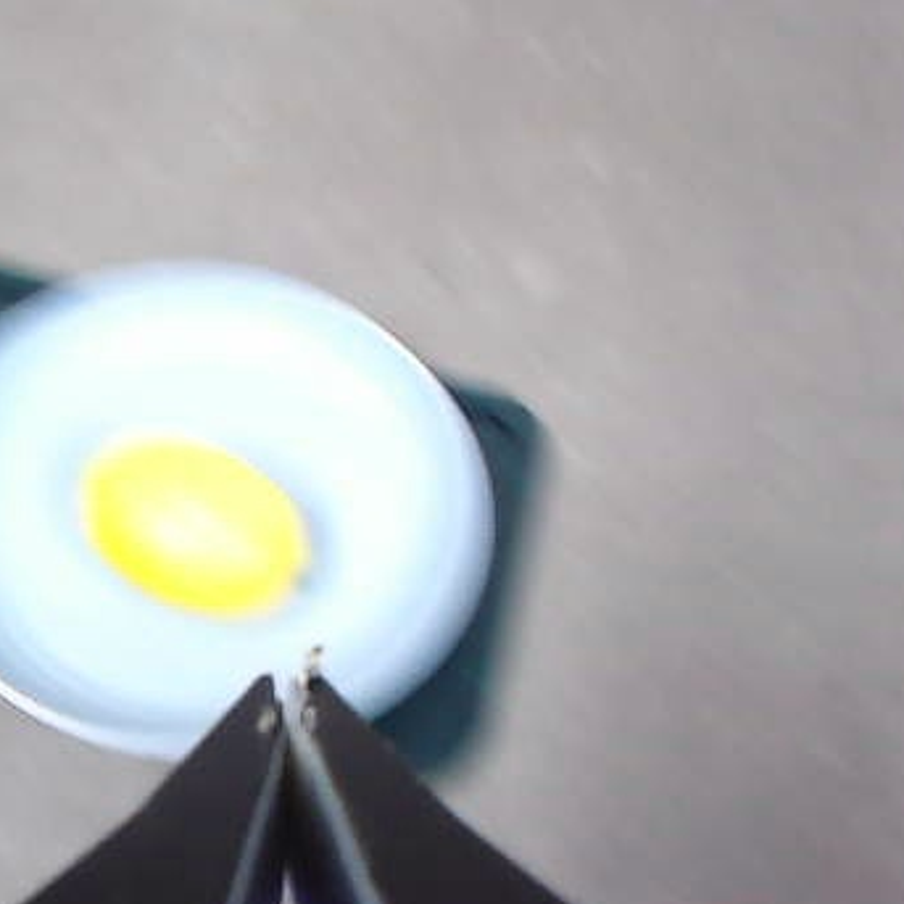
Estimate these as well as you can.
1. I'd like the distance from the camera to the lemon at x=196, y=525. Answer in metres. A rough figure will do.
0.37 m
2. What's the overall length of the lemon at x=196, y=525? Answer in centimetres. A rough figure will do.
8 cm
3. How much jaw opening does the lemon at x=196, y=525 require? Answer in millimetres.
53 mm
